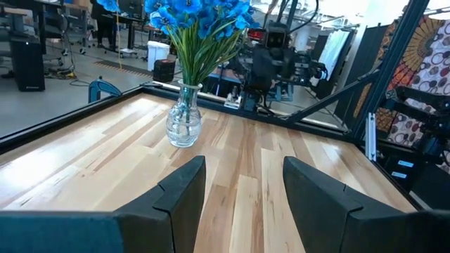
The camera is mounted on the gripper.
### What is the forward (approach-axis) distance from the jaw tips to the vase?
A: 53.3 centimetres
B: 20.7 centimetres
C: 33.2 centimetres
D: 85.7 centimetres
C: 33.2 centimetres

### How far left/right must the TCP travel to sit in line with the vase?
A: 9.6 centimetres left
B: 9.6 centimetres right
A: 9.6 centimetres left

